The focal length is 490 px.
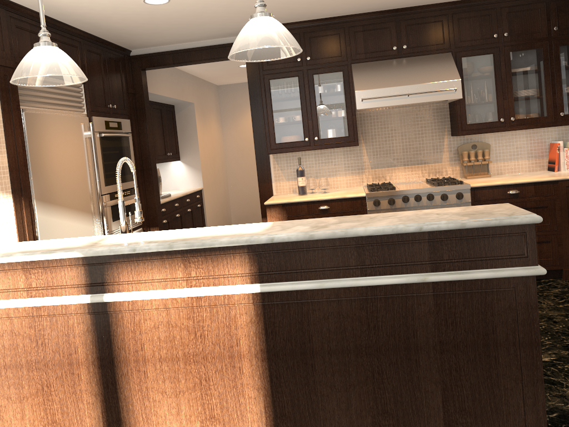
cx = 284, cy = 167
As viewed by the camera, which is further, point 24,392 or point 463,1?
point 463,1

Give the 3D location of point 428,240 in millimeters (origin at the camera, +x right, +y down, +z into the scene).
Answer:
(518, 265, 1771)

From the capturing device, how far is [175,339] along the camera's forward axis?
192cm

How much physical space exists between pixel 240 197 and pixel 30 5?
18.7 feet

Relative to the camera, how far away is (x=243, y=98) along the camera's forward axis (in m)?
8.74

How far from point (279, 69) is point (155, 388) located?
135 inches

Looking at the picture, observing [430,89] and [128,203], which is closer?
[128,203]

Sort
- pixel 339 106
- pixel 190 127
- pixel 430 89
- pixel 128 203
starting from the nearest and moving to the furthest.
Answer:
pixel 128 203
pixel 430 89
pixel 339 106
pixel 190 127

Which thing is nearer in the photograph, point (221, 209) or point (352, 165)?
point (352, 165)

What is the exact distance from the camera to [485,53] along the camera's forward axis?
180 inches

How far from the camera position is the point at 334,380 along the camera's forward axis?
6.07 feet

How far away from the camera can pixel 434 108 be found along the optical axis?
16.2ft

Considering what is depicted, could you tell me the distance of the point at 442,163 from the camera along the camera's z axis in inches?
195

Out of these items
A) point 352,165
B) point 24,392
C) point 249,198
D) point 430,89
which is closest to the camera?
point 24,392

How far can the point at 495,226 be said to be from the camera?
68.0 inches

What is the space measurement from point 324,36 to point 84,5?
2181 millimetres

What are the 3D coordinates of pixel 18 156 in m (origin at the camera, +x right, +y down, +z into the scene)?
(-1.80, -0.07, 3.32)

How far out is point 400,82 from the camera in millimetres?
4420

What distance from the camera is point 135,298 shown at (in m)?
1.90

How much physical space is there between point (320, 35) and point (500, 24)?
5.44 ft

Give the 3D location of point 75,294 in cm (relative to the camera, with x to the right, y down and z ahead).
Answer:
(-83, 51, 195)

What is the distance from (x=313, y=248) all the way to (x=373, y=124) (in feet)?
11.1

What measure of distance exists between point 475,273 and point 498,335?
248 millimetres
